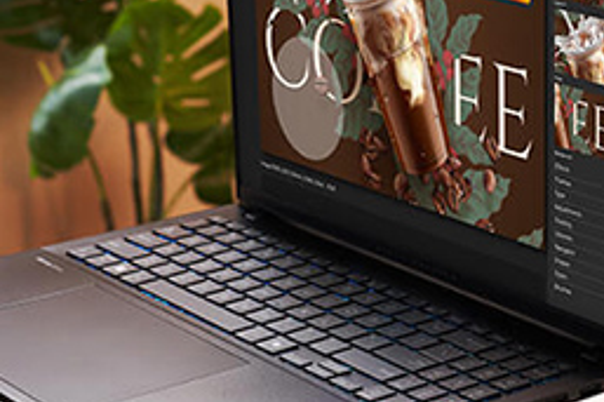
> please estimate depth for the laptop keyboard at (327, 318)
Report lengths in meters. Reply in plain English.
The z-distance from the camera to the laptop keyboard at (327, 318) is 1.43 m.
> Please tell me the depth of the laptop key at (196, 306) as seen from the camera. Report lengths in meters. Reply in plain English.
The distance from the camera to the laptop key at (196, 306) comes out to 1.45 m.
